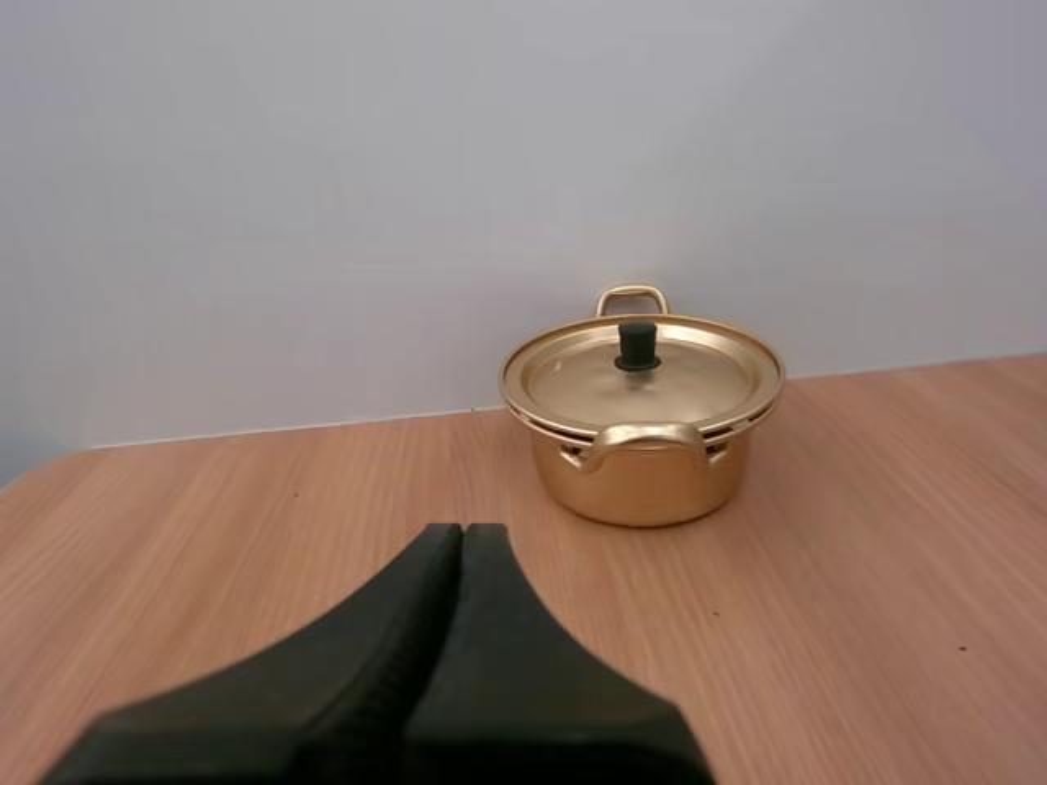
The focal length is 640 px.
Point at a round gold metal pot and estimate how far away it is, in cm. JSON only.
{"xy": [642, 442], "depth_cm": 31.1}
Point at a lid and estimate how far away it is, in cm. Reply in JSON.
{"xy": [601, 372], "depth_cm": 38.2}
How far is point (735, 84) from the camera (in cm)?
41.8
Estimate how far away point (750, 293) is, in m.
0.487
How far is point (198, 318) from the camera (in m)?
0.466
